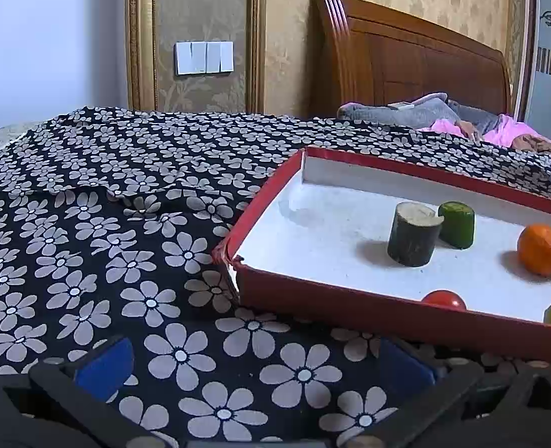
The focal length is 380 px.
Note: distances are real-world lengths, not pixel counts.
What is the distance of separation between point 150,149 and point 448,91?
1588 mm

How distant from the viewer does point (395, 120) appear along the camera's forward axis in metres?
1.156

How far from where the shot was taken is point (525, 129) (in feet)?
5.112

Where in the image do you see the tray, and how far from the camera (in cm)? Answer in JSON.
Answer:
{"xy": [433, 322], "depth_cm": 17.0}

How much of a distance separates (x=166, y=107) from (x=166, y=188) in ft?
2.270

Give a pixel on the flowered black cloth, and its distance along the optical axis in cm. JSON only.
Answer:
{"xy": [66, 248], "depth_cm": 24.6}

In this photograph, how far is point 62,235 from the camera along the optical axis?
0.845 ft

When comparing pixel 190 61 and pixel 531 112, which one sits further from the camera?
pixel 531 112

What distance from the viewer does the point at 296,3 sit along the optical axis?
3.518ft

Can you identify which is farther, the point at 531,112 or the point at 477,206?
the point at 531,112

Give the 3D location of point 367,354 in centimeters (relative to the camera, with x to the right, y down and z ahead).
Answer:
(4.7, 6.6, 17.9)

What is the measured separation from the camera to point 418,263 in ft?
0.805

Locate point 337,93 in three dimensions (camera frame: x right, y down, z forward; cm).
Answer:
(20.4, -42.2, 115.0)

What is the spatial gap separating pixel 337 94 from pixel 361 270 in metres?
1.025

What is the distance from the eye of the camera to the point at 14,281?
8.11 inches

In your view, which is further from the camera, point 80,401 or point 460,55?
point 460,55

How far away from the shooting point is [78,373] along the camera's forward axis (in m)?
0.091

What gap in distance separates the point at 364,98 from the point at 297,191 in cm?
103.2

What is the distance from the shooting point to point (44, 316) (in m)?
0.183
